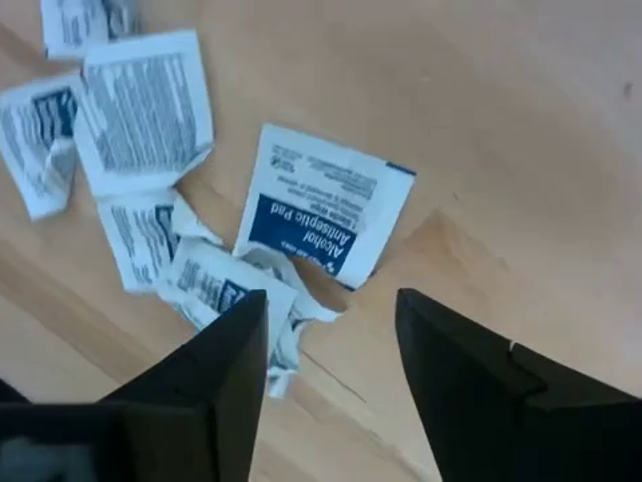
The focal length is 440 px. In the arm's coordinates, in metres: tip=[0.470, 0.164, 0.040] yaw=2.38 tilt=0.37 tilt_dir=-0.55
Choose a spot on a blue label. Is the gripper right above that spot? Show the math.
Blue label: at (323, 221)
Spot straight below the gripper: (373, 249)
Gap right in the image ≈ -0.018 m
Gap up in the image ≈ 0.008 m
Image right, in the arm's axes = (cos(yaw), sin(yaw)) = (cos(2.38), sin(2.38)) = (-0.724, 0.690)
Image up, in the arm's axes = (-sin(yaw), cos(yaw)) = (-0.690, -0.724)
Move = gap right · image right + gap up · image up = -0.018 · (-0.724, 0.690) + 0.008 · (-0.690, -0.724) = (0.008, -0.018) m
New position = tip + move = (0.470, 0.164) + (0.008, -0.018) = (0.478, 0.146) m
Length of the move = √(0.008² + (-0.018)²) = 0.01970 m
Lined up (within 0.02 m)? 0.01970 < 0.02, so yes
